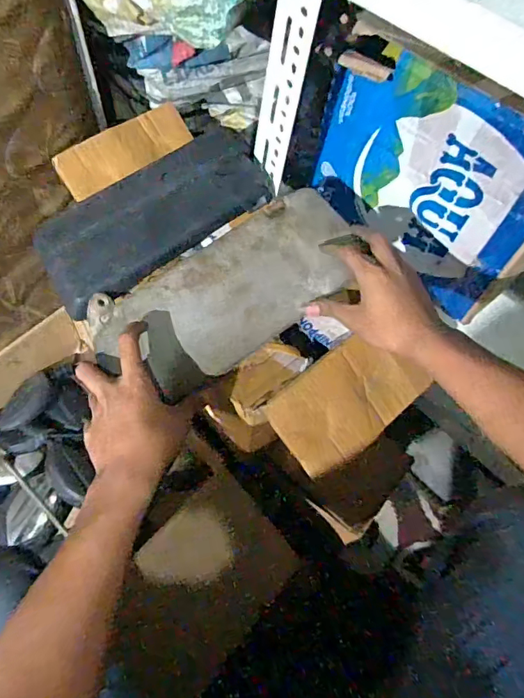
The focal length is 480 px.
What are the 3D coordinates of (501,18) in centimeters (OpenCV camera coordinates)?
(17.3, -24.0, 34.4)

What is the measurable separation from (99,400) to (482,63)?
0.431 metres

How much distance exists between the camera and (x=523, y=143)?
0.491 m

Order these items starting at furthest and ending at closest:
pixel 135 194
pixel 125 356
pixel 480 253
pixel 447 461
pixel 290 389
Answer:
pixel 447 461 → pixel 480 253 → pixel 135 194 → pixel 290 389 → pixel 125 356

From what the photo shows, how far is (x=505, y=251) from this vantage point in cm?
61.7

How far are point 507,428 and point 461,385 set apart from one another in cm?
5.4

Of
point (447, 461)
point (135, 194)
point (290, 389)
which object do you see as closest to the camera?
point (290, 389)

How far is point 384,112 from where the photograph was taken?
22.92 inches

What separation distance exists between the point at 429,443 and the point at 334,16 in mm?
643

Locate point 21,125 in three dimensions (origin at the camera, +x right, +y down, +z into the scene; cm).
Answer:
(-27.5, -25.6, 50.5)

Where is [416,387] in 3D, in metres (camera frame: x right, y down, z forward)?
(0.174, 0.040, 0.579)

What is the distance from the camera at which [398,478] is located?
84.0 cm

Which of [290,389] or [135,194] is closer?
[290,389]

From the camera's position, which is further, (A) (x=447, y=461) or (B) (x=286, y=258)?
(A) (x=447, y=461)

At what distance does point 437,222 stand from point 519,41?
0.321 m

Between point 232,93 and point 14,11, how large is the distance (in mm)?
365

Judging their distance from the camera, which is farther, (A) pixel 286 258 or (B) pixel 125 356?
(A) pixel 286 258

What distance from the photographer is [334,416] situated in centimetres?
53.9

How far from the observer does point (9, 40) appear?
0.440m

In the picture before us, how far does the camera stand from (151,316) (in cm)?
50.7

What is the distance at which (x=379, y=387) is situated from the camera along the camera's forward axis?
1.848 ft

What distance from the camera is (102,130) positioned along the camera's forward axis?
1.994 feet

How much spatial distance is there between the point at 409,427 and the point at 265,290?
440 mm
